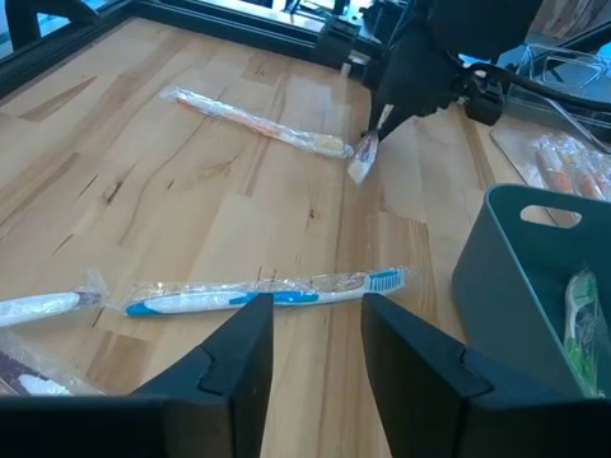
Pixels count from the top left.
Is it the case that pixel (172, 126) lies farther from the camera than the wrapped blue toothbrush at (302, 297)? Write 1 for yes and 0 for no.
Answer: 1
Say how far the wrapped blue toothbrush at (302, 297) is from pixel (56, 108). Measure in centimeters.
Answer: Around 29.4 centimeters, point to point.
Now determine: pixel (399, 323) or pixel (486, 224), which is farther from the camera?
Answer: I think pixel (486, 224).
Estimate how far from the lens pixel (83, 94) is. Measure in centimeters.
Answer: Roughly 39.8 centimeters from the viewpoint.
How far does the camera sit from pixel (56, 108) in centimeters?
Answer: 37.1 centimeters.
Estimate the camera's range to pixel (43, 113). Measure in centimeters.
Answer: Close to 36.1 centimeters.
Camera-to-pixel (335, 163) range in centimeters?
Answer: Looks like 40.9 centimeters.
